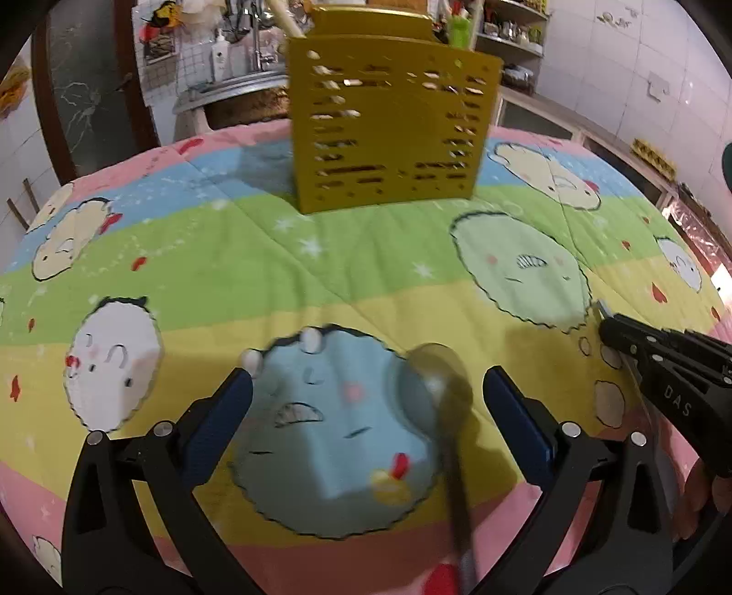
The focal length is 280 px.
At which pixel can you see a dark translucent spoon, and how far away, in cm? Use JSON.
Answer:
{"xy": [435, 389], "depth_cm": 12.1}

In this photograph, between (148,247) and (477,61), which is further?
(148,247)

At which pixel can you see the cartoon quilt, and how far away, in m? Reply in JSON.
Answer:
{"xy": [274, 274], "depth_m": 0.162}

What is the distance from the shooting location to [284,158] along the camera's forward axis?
25.2 centimetres

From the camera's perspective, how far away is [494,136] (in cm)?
32.7

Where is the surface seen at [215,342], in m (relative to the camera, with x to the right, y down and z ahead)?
(-0.079, 0.027, 0.132)

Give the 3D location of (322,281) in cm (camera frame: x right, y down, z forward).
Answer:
(-2.5, -0.6, 16.0)

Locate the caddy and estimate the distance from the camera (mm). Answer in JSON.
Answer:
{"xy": [388, 128], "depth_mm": 169}

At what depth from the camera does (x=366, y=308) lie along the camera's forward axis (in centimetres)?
14.9

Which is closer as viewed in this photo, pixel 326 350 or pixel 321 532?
pixel 321 532

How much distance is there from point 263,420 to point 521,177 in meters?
0.32

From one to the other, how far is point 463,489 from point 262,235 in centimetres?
18.7

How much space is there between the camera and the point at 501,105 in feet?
3.85

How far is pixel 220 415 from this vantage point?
0.08 m

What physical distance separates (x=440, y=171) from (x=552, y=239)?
4.36 inches

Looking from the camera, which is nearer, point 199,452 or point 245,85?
point 199,452

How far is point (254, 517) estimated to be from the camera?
81 millimetres

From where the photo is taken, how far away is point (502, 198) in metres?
0.23

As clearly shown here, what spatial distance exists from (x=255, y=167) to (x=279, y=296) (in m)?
0.16

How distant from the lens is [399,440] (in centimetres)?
10.7
